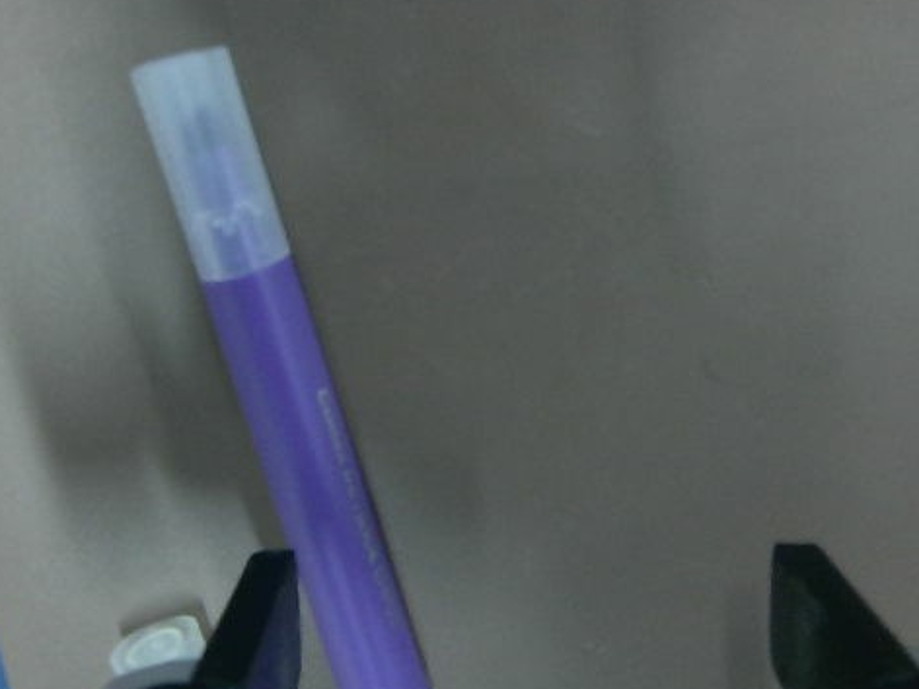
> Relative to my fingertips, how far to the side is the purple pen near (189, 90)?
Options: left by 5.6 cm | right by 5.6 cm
left by 5.6 cm
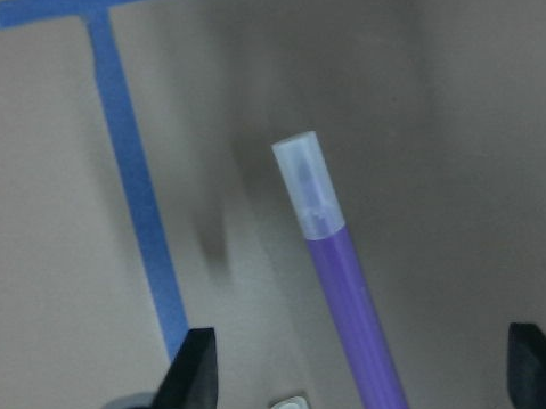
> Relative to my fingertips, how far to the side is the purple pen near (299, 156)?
left by 2.0 cm
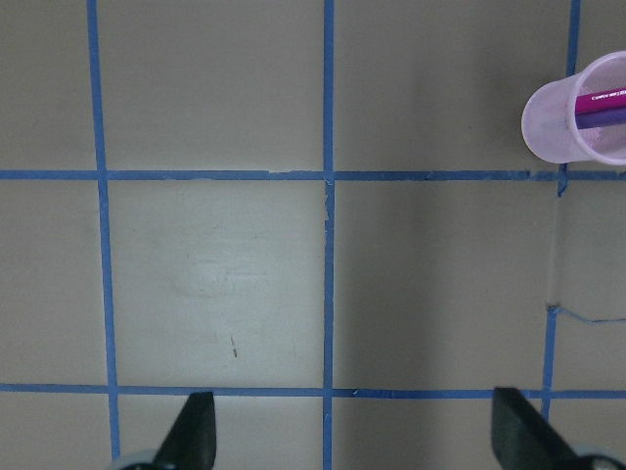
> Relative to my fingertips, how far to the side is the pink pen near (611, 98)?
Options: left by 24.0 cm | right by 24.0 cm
right by 24.0 cm
